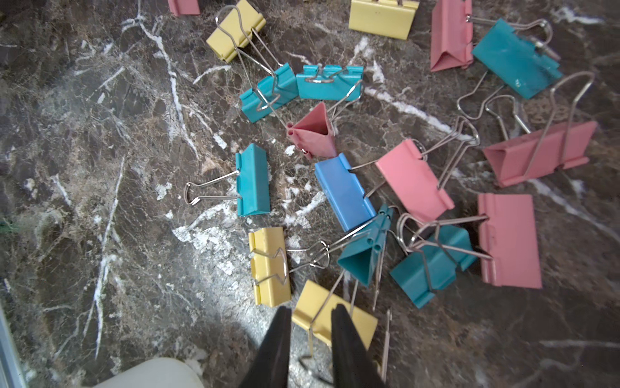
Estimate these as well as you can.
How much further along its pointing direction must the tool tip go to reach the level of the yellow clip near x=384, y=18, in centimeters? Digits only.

15.4

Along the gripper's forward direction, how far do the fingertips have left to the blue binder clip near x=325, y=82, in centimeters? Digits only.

12.7

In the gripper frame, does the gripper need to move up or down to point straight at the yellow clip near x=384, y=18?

up

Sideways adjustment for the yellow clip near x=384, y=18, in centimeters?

6.0 right

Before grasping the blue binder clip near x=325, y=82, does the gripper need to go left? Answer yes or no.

No

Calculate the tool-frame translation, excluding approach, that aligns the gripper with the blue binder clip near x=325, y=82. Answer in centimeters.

1.3 right and 8.5 up

